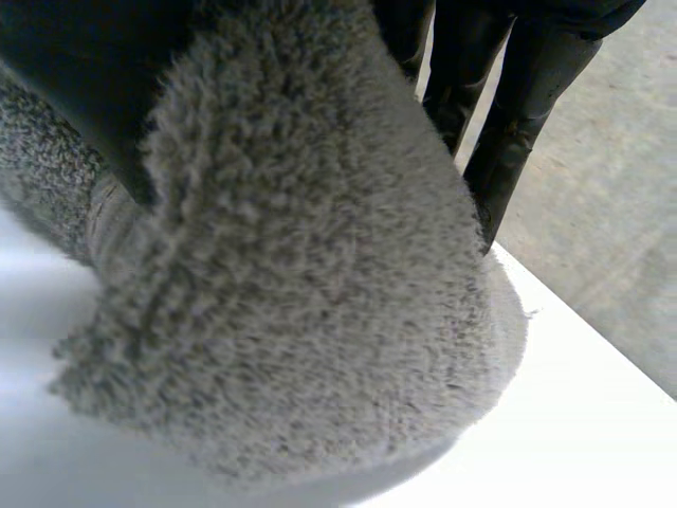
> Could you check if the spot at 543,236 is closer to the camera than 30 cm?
no
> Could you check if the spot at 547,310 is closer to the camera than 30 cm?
no
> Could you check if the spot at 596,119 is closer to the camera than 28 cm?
no
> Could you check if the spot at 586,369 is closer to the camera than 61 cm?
yes
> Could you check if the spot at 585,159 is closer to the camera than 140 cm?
yes
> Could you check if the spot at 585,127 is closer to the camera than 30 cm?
no
